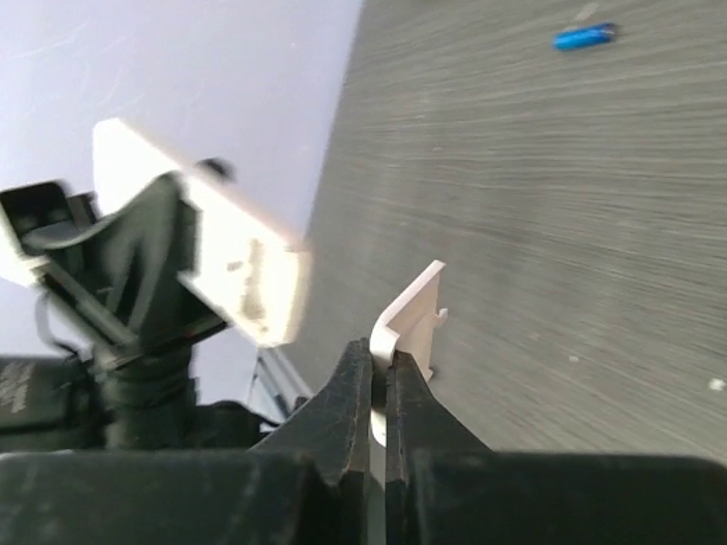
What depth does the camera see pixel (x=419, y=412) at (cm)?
9.5 centimetres
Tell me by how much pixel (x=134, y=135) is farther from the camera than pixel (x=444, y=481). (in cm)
21.3 centimetres
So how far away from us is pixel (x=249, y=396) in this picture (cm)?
84.3 centimetres
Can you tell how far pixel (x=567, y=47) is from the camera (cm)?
33.6 centimetres
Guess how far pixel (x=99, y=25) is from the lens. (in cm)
65.3 centimetres
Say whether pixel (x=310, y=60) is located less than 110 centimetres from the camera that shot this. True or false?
true
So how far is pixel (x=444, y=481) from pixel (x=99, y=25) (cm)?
75.5 centimetres
